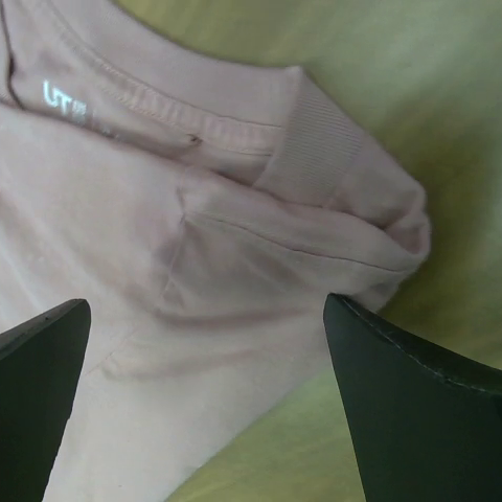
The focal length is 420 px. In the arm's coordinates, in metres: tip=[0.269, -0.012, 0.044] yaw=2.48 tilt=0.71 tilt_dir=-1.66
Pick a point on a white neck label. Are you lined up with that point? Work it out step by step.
White neck label: at (56, 94)
Going straight down, the gripper lands at: (227, 290)
Offset right in the picture ≈ -0.079 m
Offset up in the picture ≈ 0.077 m
Picture right, in the arm's axes = (cos(yaw), sin(yaw)) = (cos(2.48), sin(2.48)) = (-0.789, 0.614)
Picture up, in the arm's axes = (-sin(yaw), cos(yaw)) = (-0.614, -0.789)
Move = offset right · picture right + offset up · picture up = -0.079 · (-0.789, 0.614) + 0.077 · (-0.614, -0.789) = (0.015, -0.109) m
Target = tip + move = (0.269, -0.012) + (0.015, -0.109) = (0.284, -0.121) m
Distance to move = √(0.015² + (-0.109)²) = 0.110 m
Lined up (within 0.02 m)? 0.110 ≥ 0.02, so no
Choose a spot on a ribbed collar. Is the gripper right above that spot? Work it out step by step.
Ribbed collar: at (307, 136)
Going straight down, the gripper lands at: (227, 290)
Offset right in the picture ≈ 0.029 m
Offset up in the picture ≈ 0.058 m
Picture right, in the arm's axes = (cos(yaw), sin(yaw)) = (cos(2.48), sin(2.48)) = (-0.789, 0.614)
Picture up, in the arm's axes = (-sin(yaw), cos(yaw)) = (-0.614, -0.789)
Move = offset right · picture right + offset up · picture up = 0.029 · (-0.789, 0.614) + 0.058 · (-0.614, -0.789) = (-0.058, -0.028) m
Target = tip + move = (0.269, -0.012) + (-0.058, -0.028) = (0.211, -0.040) m
Distance to move = √((-0.058)² + (-0.028)²) = 0.064 m
Lined up (within 0.02 m)? 0.064 ≥ 0.02, so no
